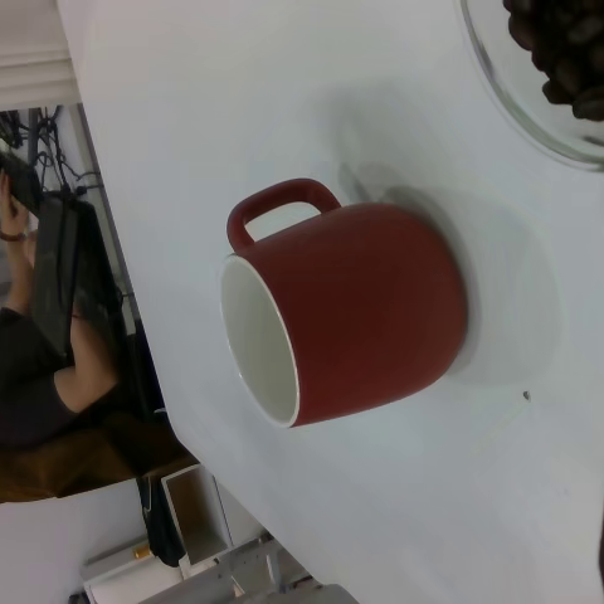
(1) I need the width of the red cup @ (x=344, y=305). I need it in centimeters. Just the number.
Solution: 11.1
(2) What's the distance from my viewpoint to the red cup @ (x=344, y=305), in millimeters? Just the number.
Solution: 306
